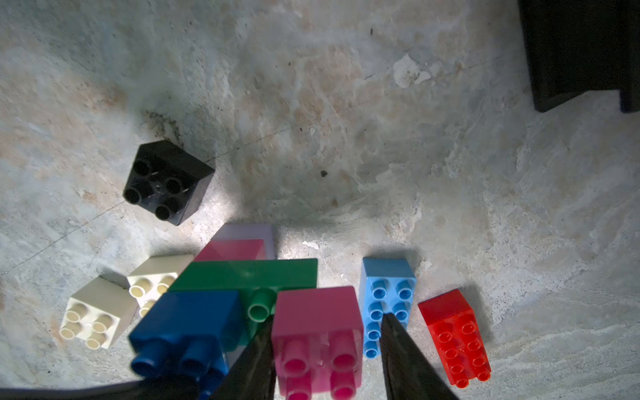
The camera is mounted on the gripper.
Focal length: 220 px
> Facing the camera, which way do I nudge the pink square seen at x=317, y=321 so it gets nearer the dark blue square seen at x=186, y=321, my left or right?
right
> If a flashlight at the pink square seen at x=317, y=321 were aimed straight at the dark blue square seen at x=186, y=321, which way across the photo would its beam point, left or right?
left
